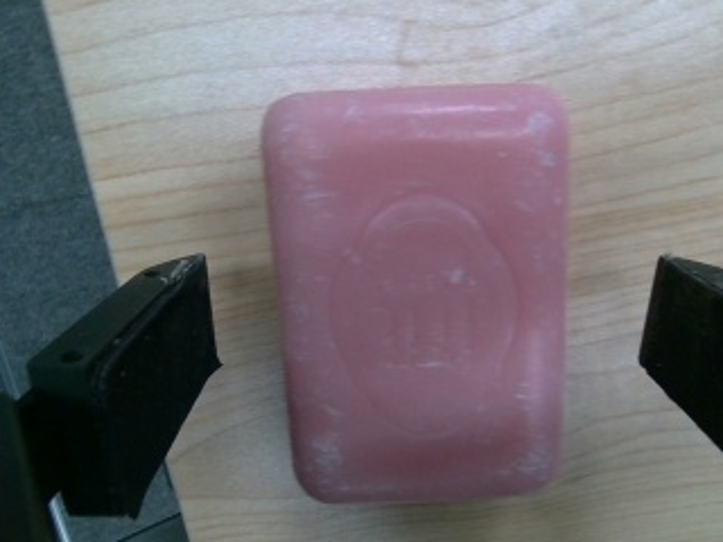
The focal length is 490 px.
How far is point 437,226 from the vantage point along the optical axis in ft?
0.260

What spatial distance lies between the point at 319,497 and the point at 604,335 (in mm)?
74

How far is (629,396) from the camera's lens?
0.117m

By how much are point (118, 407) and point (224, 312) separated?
5.1 cm

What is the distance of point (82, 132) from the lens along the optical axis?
0.108 meters

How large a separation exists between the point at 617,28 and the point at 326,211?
0.075 meters

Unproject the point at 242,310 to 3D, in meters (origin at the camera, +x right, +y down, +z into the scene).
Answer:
(-0.027, 0.009, 0.114)

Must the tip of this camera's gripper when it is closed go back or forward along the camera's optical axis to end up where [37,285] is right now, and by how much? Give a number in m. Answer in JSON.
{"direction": "forward", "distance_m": 0.699}

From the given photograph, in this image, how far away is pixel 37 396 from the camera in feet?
0.202

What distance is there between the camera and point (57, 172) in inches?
30.27

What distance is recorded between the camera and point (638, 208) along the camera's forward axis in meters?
0.108

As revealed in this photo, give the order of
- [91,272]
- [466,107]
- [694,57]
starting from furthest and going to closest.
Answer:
1. [91,272]
2. [694,57]
3. [466,107]

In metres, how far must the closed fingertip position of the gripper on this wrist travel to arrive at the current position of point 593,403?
0.053

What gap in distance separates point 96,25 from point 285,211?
0.064 m

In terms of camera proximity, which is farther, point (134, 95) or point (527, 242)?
point (134, 95)

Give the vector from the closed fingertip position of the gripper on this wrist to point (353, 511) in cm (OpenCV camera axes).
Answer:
(-1.6, 5.9, 1.4)

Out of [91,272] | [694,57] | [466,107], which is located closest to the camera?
[466,107]

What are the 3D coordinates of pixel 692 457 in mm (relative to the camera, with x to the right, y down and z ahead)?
(84, 47, 120)

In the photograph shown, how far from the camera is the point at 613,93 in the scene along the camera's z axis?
0.337 ft

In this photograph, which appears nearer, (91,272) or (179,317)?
(179,317)

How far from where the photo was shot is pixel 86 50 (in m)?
0.105

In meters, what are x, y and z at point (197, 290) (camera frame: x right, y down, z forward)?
(-0.029, 0.003, 0.087)

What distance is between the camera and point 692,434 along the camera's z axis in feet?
0.389

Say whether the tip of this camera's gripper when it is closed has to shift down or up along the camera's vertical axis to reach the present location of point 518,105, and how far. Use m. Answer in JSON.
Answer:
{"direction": "up", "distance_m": 0.028}

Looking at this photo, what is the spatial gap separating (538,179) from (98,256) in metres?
0.850

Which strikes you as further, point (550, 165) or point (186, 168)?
point (186, 168)
